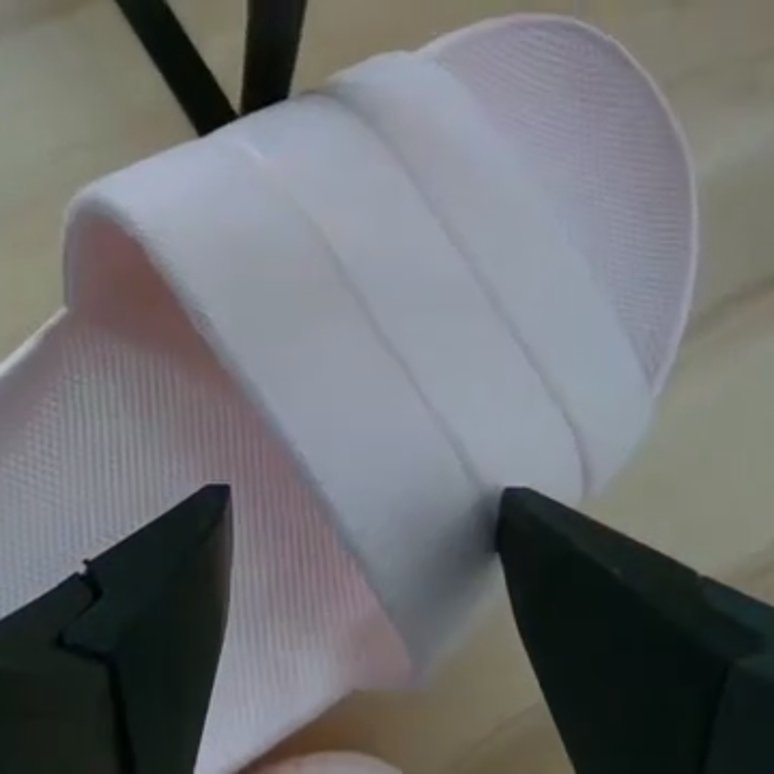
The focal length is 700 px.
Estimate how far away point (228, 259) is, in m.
0.103
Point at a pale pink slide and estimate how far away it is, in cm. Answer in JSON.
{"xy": [364, 334], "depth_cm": 10.8}
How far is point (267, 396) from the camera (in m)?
0.100
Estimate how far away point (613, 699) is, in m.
0.075
